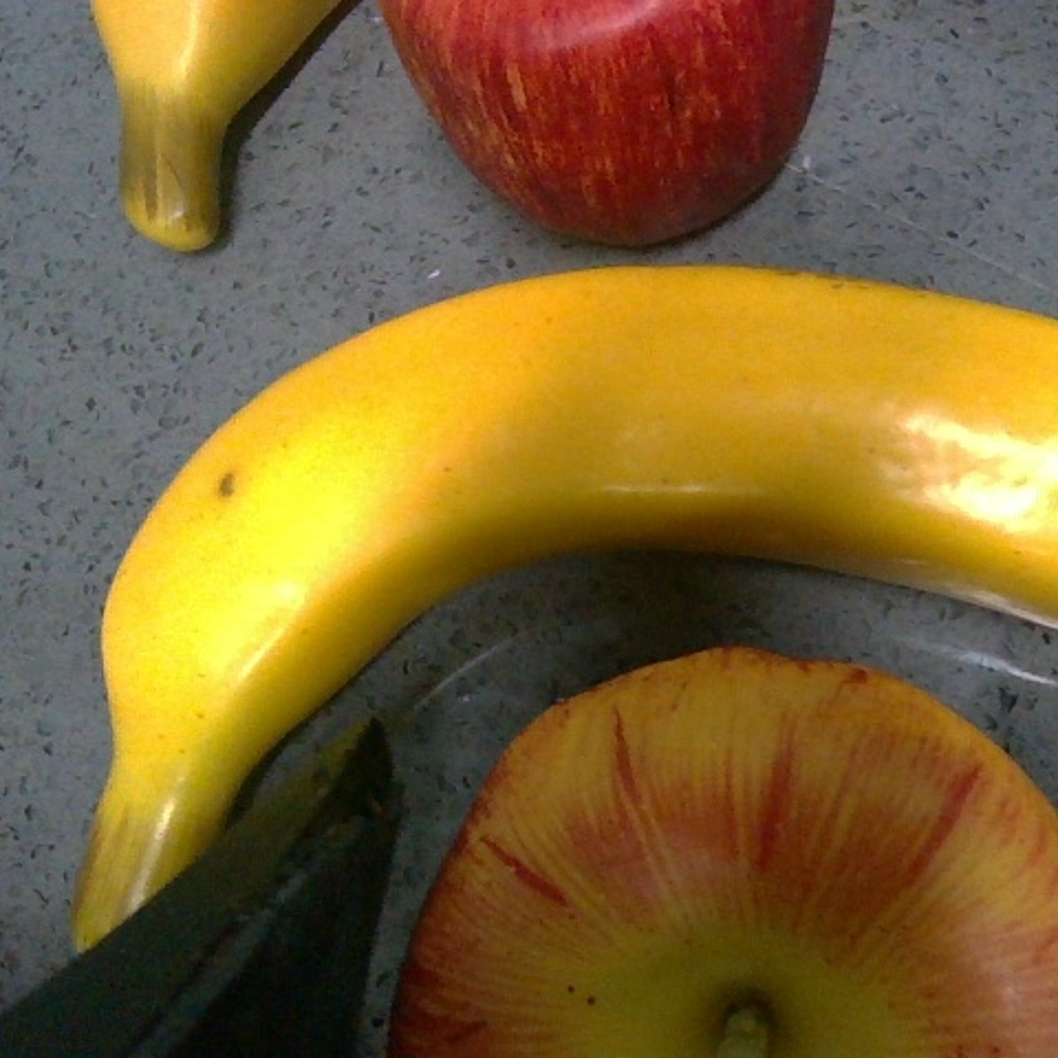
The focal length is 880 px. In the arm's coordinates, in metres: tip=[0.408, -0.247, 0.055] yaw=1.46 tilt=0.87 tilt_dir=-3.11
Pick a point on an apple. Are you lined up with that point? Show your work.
Apple: pixel (772, 884)
Spot straight below the gripper: (715, 728)
Error right in the image ≈ 0.006 m
Error up in the image ≈ -0.015 m
Image right, in the arm's axes = (cos(yaw), sin(yaw)) = (cos(1.46), sin(1.46)) = (0.111, 0.994)
Image up, in the arm's axes = (-sin(yaw), cos(yaw)) = (-0.994, 0.111)
Move = error right × image right + error up × image up = 0.006 × (0.111, 0.994) + (-0.015) × (-0.994, 0.111) = (0.016, 0.004) m
New position = tip + move = (0.408, -0.247) + (0.016, 0.004) = (0.424, -0.243) m
Length of the move = √(0.016² + 0.004²) = 0.016 m
Lined up (within 0.02 m)? 0.016 < 0.02, so yes
